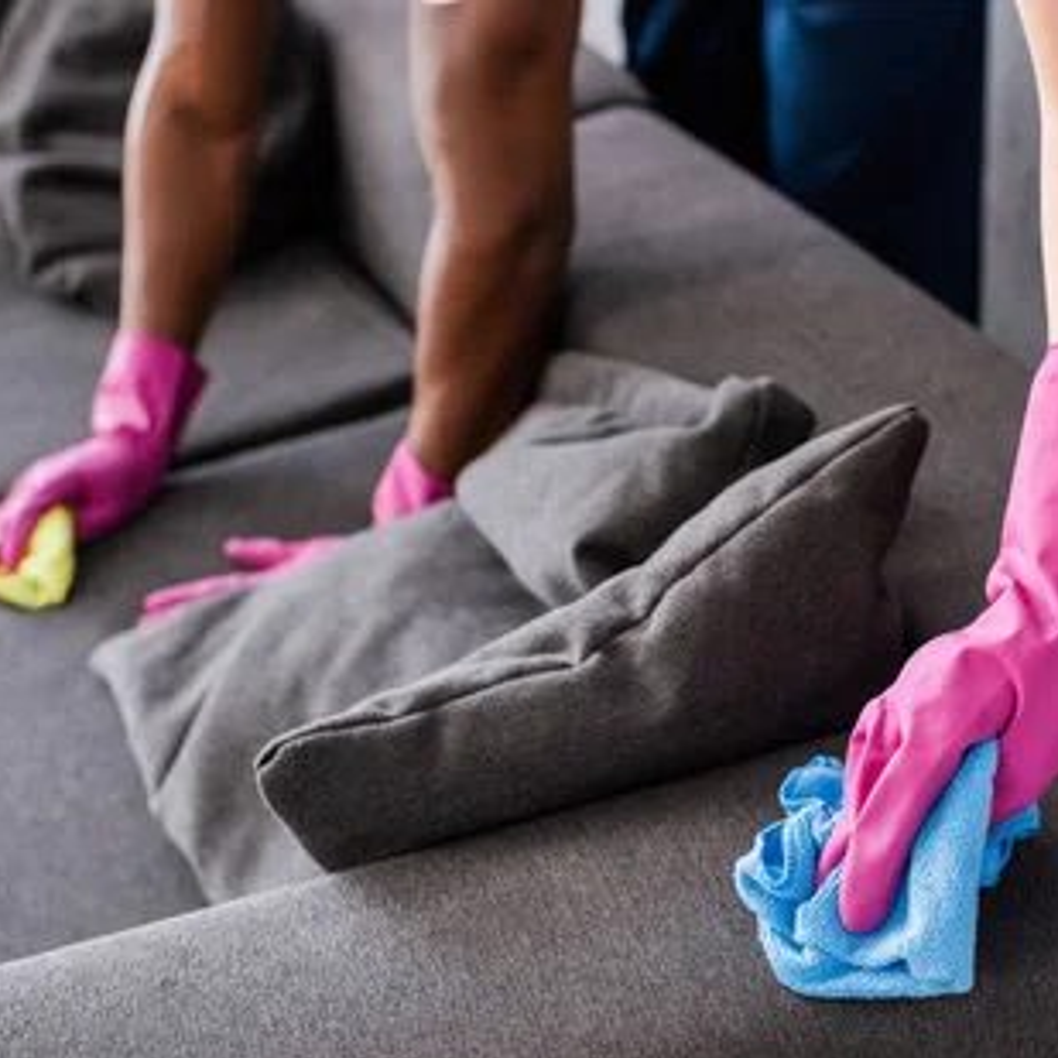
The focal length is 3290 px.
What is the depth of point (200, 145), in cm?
220.0
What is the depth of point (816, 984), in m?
1.44
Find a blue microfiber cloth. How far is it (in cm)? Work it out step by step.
Location: (919, 912)
Endpoints: (758, 936), (1039, 826)
Apparent size = √((1039 - 758)² + (936 - 826)²) = 302 px
Physical size ≈ 13.2 cm
Distance from the camera = focal length · physical size / apparent size = 3290 · 13.2 / 302 = 143.8 cm
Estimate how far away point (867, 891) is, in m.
1.45
